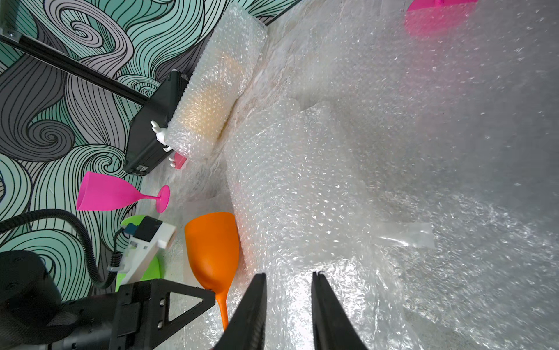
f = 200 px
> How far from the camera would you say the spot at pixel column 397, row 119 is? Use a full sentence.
The camera is separated from the spot at pixel column 397, row 119 by 24.4 cm.
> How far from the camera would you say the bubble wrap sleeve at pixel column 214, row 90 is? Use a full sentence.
The camera is separated from the bubble wrap sleeve at pixel column 214, row 90 by 42.4 cm.
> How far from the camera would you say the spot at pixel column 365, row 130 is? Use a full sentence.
The camera is separated from the spot at pixel column 365, row 130 by 26.3 cm.
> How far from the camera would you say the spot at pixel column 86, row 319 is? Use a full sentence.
The camera is separated from the spot at pixel column 86, row 319 by 20.9 cm.
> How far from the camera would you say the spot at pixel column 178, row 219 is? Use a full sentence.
The camera is separated from the spot at pixel column 178, row 219 by 47.1 cm.
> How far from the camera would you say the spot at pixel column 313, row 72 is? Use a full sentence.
The camera is separated from the spot at pixel column 313, row 72 by 34.3 cm.
